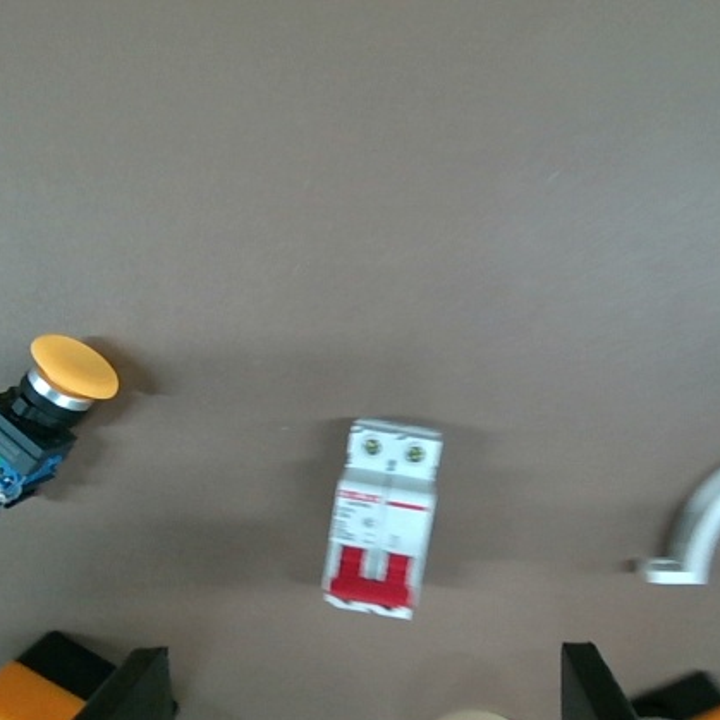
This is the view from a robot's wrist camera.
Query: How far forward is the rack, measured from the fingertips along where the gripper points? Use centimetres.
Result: This photo doesn't show any rack.
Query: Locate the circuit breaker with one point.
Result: (385, 516)
